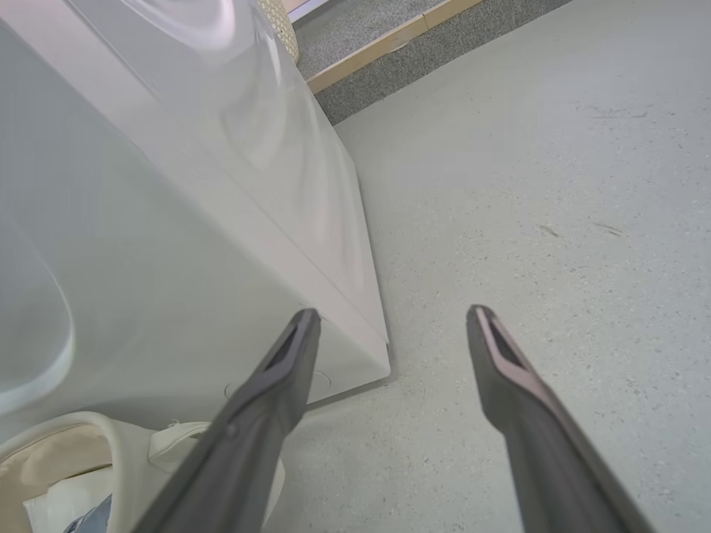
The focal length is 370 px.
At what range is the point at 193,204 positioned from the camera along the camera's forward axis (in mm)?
228

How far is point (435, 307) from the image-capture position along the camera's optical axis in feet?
1.609

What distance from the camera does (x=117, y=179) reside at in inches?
8.01

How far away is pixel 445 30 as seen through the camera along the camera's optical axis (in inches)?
29.93

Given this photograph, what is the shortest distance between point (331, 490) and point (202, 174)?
364 mm

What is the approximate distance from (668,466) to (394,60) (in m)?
0.819

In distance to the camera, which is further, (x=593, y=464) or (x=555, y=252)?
(x=555, y=252)

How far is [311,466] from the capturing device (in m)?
0.451

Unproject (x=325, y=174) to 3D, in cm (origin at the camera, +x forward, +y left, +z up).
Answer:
(51.1, 4.1, 12.5)

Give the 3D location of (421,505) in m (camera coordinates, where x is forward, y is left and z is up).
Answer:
(0.369, -0.066, -0.241)

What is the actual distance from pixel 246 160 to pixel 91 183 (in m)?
0.128

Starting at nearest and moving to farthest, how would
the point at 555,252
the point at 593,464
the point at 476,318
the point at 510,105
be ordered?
the point at 593,464, the point at 476,318, the point at 555,252, the point at 510,105

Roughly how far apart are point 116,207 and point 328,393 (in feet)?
1.023

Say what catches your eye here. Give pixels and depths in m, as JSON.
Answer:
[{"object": "white washing machine", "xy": [136, 244], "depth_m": 0.238}]

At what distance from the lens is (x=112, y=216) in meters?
0.220

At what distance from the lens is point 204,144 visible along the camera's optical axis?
263mm

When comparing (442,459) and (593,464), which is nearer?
(593,464)

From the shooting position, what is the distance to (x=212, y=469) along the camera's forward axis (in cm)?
6.4
